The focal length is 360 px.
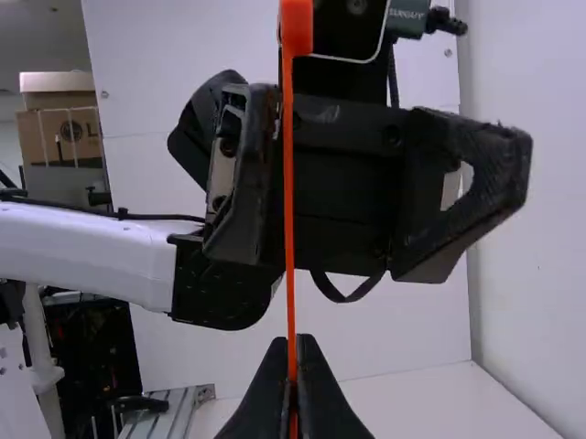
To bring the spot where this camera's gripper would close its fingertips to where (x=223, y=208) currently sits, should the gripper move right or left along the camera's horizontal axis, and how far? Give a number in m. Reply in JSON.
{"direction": "left", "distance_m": 0.024}

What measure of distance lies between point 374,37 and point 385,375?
2.758 feet

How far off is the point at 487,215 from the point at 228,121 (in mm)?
89

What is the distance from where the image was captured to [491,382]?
2.538 ft

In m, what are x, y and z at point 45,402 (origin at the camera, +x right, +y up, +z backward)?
(-0.688, -0.495, -0.982)

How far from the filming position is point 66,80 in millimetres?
2527

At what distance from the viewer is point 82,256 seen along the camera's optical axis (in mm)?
243

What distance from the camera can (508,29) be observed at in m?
0.657

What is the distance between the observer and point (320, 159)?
0.478ft

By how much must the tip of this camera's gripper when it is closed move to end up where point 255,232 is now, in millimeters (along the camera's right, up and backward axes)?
(-12, 32, -14)

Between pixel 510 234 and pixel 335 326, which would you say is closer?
pixel 510 234

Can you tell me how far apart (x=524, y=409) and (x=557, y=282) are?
0.869 ft

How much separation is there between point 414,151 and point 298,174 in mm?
45

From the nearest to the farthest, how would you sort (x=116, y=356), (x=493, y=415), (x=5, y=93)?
1. (x=493, y=415)
2. (x=116, y=356)
3. (x=5, y=93)

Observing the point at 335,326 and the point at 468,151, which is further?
the point at 335,326

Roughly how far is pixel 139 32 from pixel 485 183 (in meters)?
0.820

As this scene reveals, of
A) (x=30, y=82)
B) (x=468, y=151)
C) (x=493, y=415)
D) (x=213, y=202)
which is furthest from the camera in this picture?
(x=30, y=82)

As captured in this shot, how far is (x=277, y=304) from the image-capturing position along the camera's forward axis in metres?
0.803

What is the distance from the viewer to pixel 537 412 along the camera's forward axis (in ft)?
2.256

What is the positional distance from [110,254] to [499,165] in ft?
0.781

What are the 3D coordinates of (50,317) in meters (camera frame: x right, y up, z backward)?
(-1.113, -0.431, -1.626)

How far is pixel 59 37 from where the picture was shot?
2.873m

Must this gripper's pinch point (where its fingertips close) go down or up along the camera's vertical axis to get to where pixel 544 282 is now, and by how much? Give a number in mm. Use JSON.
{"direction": "down", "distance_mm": 70}

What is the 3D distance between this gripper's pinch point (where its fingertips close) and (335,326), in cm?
75.7

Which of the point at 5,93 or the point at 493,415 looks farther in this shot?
the point at 5,93

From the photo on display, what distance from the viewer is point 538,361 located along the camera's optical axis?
67.4 cm

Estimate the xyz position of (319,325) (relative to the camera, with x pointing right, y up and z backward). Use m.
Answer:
(0.056, -0.230, -0.816)
